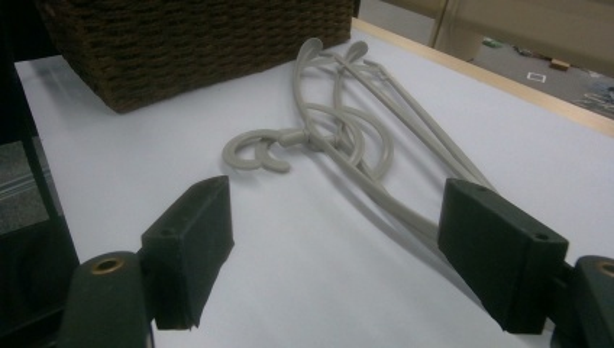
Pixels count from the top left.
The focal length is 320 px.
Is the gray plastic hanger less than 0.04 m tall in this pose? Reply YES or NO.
YES
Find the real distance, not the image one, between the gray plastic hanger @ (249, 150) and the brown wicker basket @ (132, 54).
around 0.161 m
